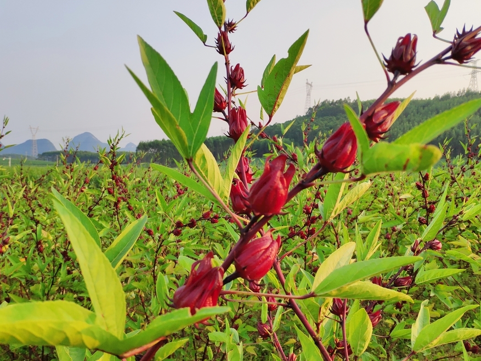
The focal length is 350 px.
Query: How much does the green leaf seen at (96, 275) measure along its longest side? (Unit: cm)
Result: 9.0
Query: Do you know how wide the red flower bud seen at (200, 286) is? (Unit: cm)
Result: 2.6
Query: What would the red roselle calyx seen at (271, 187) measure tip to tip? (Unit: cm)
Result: 4.7
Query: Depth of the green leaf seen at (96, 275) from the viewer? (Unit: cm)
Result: 21.2
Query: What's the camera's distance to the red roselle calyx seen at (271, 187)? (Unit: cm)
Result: 25.8
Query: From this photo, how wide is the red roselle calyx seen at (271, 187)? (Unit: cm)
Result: 2.5
